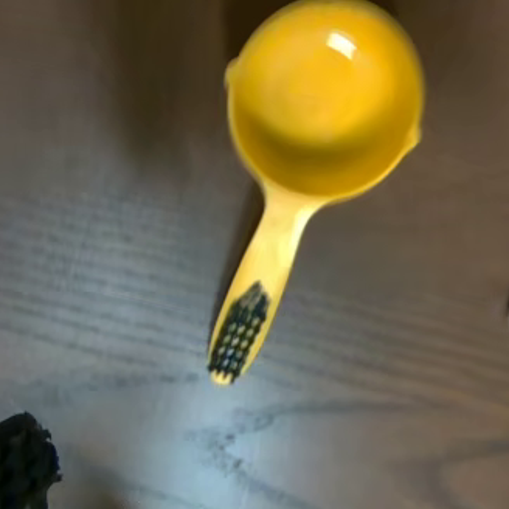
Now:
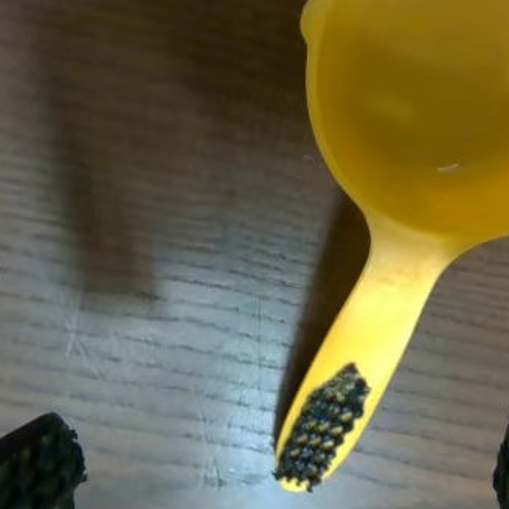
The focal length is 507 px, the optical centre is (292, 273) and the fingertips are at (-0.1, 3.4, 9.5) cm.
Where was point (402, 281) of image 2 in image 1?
[285, 224]
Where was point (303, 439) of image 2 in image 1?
[227, 340]
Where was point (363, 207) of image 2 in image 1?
[260, 176]
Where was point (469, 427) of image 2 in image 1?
[341, 343]
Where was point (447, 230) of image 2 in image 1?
[310, 191]
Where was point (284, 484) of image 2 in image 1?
[215, 377]
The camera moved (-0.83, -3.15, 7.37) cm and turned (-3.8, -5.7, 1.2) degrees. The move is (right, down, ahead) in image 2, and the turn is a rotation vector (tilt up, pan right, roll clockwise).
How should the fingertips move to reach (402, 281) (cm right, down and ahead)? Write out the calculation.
Same point in image 1: (285, 224)
Lens distortion: small
Without the rotation = (285, 224) rotated by (3.8, 5.7, -1.2) degrees = (334, 189)
Shift in y = 189 - 281 = -92 px
Pixels from centre = 189 - 273 = -84 px
Depth = (focal length * move down - pixels from centre * move ahead) / shift = (507 * (-3.15) - (-84) * 7.37) / (-92) = (-1597.05 - (-619.08)) / (-92) = -977.97 / (-92) = 10.6 cm
Right of the camera = (x - centre x) * depth / focal length = (402 - 292) * 10.6 / 507 = 2.3 cm
Down from the camera = (y - centre y) * depth / focal length = (281 - 273) * 10.6 / 507 = 0.2 cm
Offset = (right, down, depth) - fingertips = (2.3, 0.2, 10.6) - (-0.1, 3.4, 9.5) = (2.4, -3.2, 1.1) cm
Would closing now pinch that exact spot? no
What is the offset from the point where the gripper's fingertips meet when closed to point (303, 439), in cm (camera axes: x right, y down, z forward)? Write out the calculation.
Same point in image 1: (227, 340)
Lens distortion: small
Without the rotation = (227, 340) rotated by (3.8, 5.7, -1.2) degrees = (279, 306)
Shift in y = 306 - 439 = -133 px
Pixels from centre = 306 - 273 = 33 px
Depth = (focal length * move down - pixels from centre * move ahead) / shift = (507 * (-3.15) - 33 * 7.37) / (-133) = (-1597.05 - 243.21) / (-133) = -1840.26 / (-133) = 13.8 cm
Right of the camera = (x - centre x) * depth / focal length = (303 - 292) * 13.8 / 507 = 0.3 cm
Down from the camera = (y - centre y) * depth / focal length = (439 - 273) * 13.8 / 507 = 4.5 cm
Offset = (right, down, depth) - fingertips = (0.3, 4.5, 13.8) - (-0.1, 3.4, 9.5) = (0.4, 1.1, 4.3) cm
Would closing now pinch that exact spot? no
